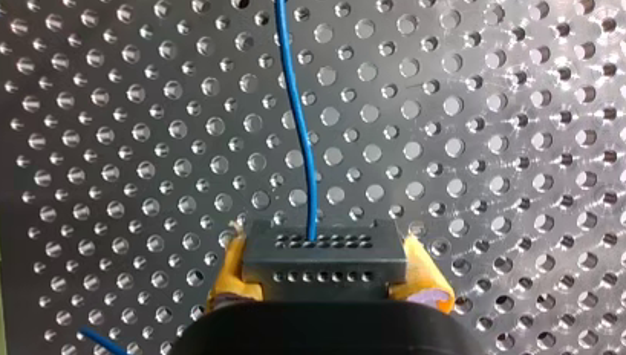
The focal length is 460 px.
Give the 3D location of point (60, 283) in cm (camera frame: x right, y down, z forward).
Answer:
(-14.3, 6.0, 26.1)

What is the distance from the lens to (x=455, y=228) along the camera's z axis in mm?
233

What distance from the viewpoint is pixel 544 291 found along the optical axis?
230 mm

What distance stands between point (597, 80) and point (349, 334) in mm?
202

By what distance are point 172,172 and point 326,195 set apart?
0.083 meters

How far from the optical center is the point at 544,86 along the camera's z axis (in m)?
0.220

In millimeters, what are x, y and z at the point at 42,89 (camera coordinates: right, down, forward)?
(-145, -47, 249)

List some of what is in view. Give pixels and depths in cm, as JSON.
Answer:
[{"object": "connector", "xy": [323, 253], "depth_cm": 11.5}, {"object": "perforated table", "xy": [487, 109], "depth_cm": 22.4}]

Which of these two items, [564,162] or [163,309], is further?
[163,309]

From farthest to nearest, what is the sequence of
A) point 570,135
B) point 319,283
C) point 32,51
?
point 32,51 > point 570,135 > point 319,283

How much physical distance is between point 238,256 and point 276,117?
0.123 meters

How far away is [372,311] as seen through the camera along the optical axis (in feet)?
0.271

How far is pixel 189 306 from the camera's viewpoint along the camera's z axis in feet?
0.830

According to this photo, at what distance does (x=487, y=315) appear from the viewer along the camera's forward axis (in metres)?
0.234

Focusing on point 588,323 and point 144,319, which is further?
point 144,319

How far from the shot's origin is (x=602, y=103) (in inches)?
8.57

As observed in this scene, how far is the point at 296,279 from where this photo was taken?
0.376 ft

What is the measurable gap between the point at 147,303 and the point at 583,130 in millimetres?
242
